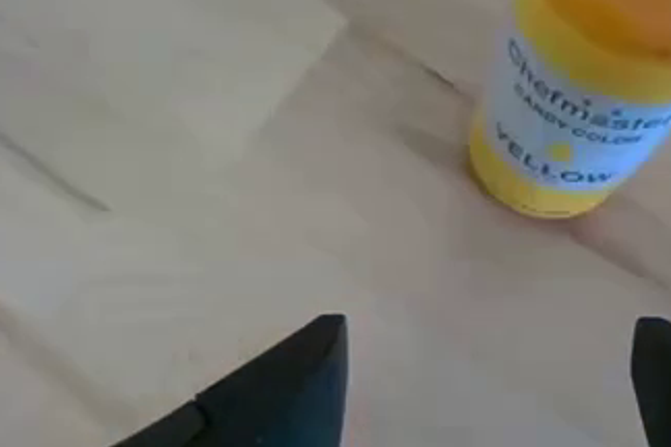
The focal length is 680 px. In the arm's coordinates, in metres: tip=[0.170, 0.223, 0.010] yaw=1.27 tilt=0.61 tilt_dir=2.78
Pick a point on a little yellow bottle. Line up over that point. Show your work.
Little yellow bottle: at (645, 40)
Going straight down, the gripper lands at: (480, 357)
Gap right in the picture ≈ 0.012 m
Gap up in the picture ≈ 0.031 m
Picture right, in the arm's axes = (cos(yaw), sin(yaw)) = (cos(1.27), sin(1.27)) = (0.296, 0.955)
Picture up, in the arm's axes = (-sin(yaw), cos(yaw)) = (-0.955, 0.296)
Move = gap right * picture right + gap up * picture up = 0.012 * (0.296, 0.955) + 0.031 * (-0.955, 0.296) = (-0.026, 0.021) m
Target = tip + move = (0.170, 0.223) + (-0.026, 0.021) = (0.144, 0.244) m
Distance to move = sqrt((-0.026)^2 + 0.021^2) = 0.033 m
Lined up before moving (within 0.02 m)? 0.033 >= 0.02, so no
